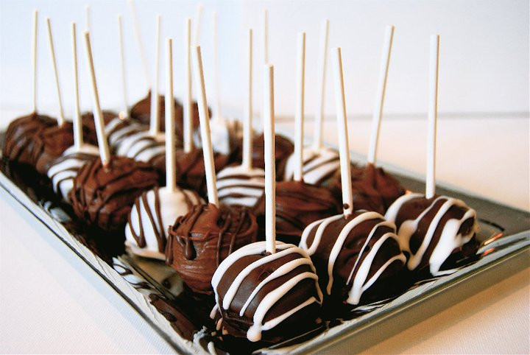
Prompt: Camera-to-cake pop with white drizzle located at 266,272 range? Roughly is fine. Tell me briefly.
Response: Its depth is about 33 centimeters.

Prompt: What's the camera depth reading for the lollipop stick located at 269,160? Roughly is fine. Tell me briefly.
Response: 33 centimeters, roughly.

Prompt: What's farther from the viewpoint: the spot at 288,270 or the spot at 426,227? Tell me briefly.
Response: It's the spot at 426,227.

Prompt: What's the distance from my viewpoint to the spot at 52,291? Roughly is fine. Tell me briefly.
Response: Looks like 38 centimeters.

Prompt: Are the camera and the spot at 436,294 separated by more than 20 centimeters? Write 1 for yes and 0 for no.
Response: 1

